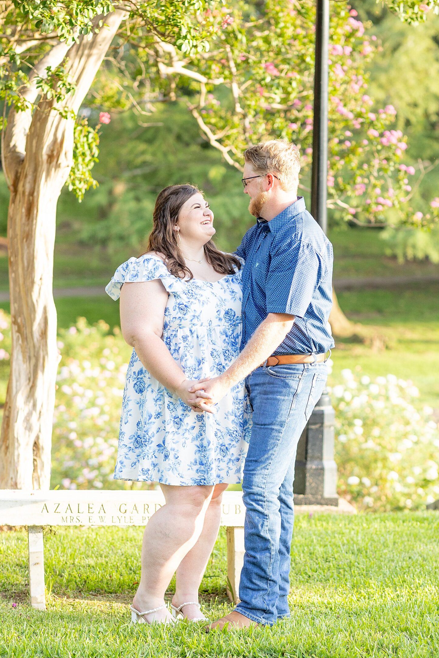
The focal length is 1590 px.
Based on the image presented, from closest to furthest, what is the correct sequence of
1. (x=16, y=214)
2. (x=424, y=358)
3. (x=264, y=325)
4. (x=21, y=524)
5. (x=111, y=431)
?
(x=264, y=325) → (x=21, y=524) → (x=16, y=214) → (x=111, y=431) → (x=424, y=358)

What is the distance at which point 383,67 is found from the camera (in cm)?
3037

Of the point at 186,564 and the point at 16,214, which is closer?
the point at 186,564

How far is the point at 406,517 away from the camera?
11500 mm

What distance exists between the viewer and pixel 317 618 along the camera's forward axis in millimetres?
6762

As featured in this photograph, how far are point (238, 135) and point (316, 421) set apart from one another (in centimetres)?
322

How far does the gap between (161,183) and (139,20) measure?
2184 centimetres

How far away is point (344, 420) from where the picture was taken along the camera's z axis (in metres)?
15.4

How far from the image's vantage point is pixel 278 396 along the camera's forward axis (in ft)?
21.6

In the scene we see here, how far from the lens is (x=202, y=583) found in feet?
28.1

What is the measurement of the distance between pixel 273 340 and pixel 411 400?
715 inches

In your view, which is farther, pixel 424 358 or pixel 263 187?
pixel 424 358

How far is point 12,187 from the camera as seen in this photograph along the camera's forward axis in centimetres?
1019

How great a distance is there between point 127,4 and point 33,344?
224 cm

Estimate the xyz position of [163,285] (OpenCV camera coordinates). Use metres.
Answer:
(-0.24, -0.19, 6.70)

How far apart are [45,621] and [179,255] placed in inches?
67.1

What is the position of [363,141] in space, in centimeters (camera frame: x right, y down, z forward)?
(125, -164, 1379)

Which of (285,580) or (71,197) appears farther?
(71,197)

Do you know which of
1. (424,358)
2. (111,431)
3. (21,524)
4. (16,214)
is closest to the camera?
(21,524)

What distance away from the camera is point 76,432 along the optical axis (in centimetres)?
1538

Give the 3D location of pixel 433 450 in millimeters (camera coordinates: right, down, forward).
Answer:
(2127, 1209, 15786)

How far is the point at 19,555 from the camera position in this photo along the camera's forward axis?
9198mm

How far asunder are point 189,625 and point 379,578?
2.07 meters
